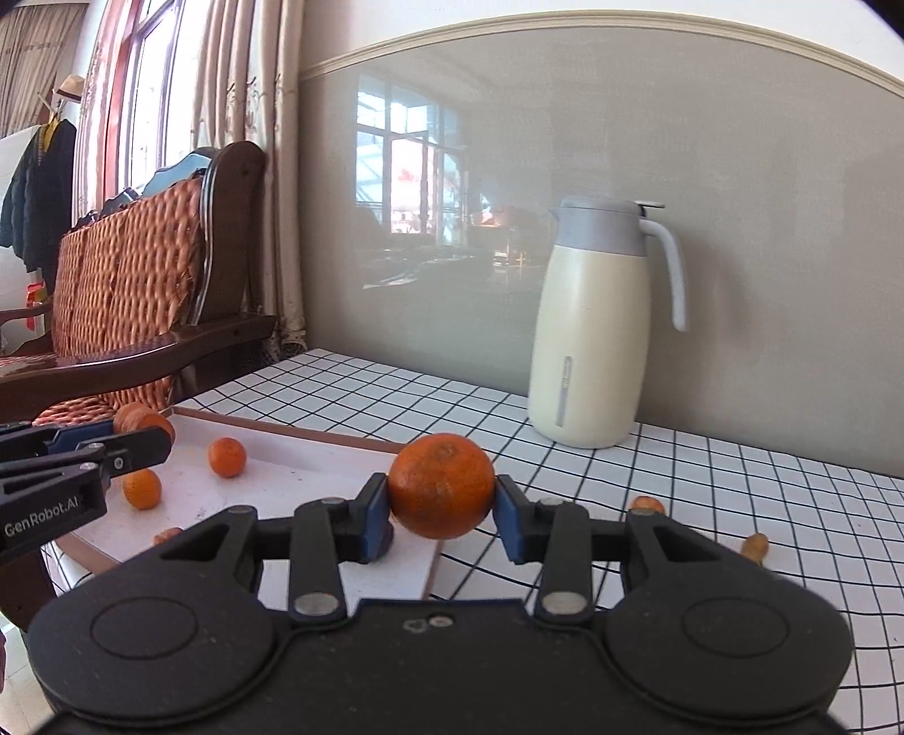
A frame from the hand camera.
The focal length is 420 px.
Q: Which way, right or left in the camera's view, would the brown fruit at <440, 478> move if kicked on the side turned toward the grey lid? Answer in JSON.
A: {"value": "left"}
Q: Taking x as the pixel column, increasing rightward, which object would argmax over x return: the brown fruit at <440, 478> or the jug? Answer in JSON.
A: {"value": "the jug"}
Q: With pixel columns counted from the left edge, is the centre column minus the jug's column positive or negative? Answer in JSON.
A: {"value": "negative"}
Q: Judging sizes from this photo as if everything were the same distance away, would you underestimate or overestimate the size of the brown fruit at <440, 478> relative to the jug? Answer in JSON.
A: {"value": "overestimate"}
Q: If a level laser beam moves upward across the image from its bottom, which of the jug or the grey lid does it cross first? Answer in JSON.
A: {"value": "the jug"}
